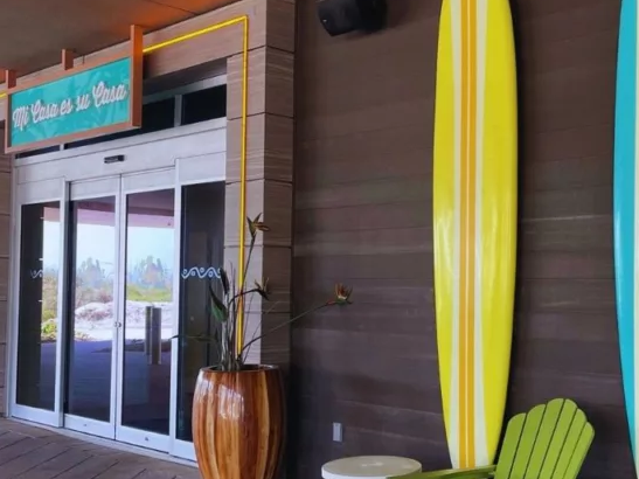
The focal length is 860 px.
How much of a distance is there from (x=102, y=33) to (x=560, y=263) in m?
3.78

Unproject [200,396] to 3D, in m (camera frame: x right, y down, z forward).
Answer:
(-0.61, 0.82, 4.56)

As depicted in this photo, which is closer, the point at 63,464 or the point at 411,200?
the point at 411,200

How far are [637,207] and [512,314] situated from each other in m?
0.82

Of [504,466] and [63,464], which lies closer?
[504,466]

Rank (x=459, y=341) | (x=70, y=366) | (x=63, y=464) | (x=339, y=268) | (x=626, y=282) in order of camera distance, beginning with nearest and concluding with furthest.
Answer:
1. (x=626, y=282)
2. (x=459, y=341)
3. (x=339, y=268)
4. (x=63, y=464)
5. (x=70, y=366)

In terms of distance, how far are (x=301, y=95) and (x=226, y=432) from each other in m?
2.01

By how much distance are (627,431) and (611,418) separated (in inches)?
3.7

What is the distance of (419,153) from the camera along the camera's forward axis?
14.7 ft

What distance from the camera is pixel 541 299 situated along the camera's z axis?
12.6ft

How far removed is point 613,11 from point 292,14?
7.02 feet

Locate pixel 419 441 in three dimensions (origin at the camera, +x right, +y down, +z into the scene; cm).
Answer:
(52, 104, 437)

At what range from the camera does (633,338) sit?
133 inches

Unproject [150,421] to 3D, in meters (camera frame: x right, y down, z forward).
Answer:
(-1.18, 1.28, 6.20)

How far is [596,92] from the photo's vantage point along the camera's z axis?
12.0ft

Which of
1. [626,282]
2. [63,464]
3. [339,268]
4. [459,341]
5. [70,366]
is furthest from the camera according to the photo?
[70,366]

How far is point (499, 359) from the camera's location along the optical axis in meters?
3.93

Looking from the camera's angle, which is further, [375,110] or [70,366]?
[70,366]

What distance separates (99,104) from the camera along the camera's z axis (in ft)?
20.5

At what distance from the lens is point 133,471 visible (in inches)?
220

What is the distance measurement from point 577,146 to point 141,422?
3893mm

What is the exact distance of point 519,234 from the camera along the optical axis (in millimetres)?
3945

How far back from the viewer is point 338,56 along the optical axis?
494cm
